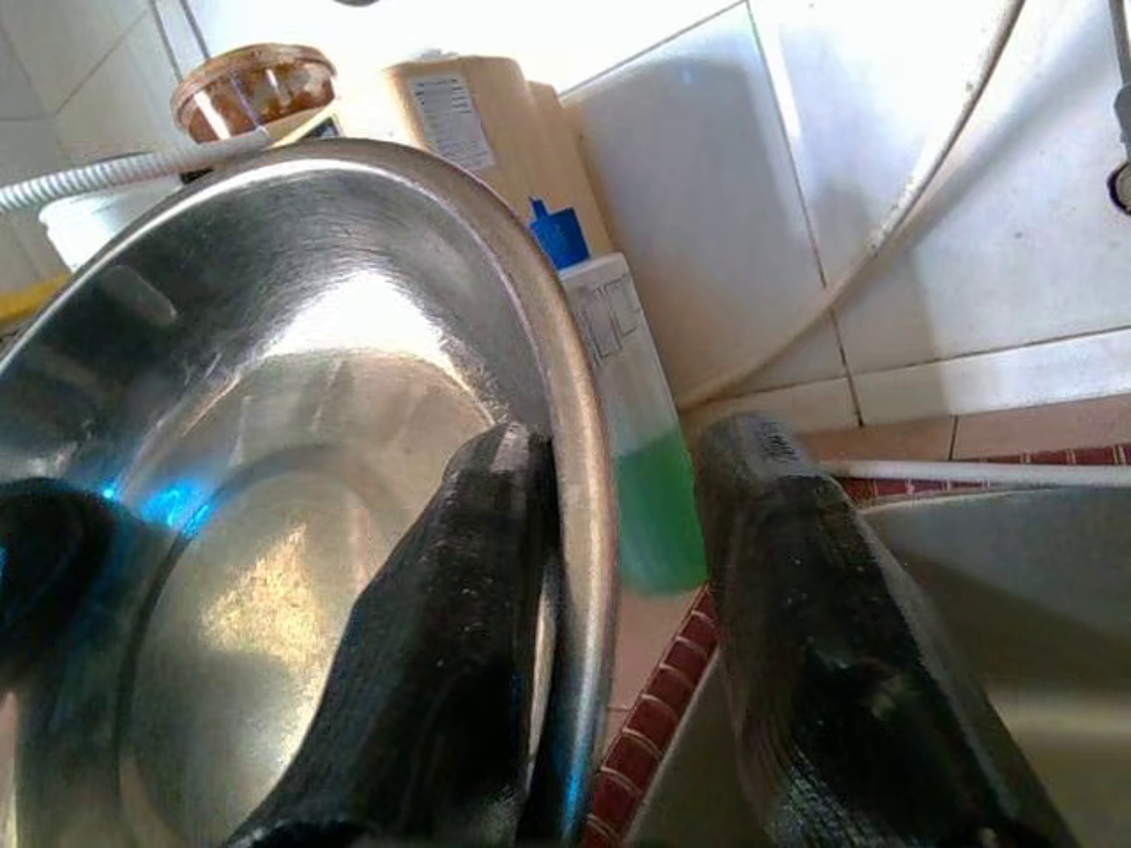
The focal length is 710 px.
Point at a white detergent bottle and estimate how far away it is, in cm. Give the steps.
Location: (661, 539)
Edges: (582, 238), (675, 590)
Size in pixels = sqrt((675 - 582)**2 + (590 - 238)**2) = 364 px
Real size ~ 18.2 cm
Distance = focal length * real size / size in pixels = 710 * 18.2 / 364 = 35.5 cm
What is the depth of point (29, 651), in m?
0.15
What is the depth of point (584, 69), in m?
0.47
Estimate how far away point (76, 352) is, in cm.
16.2
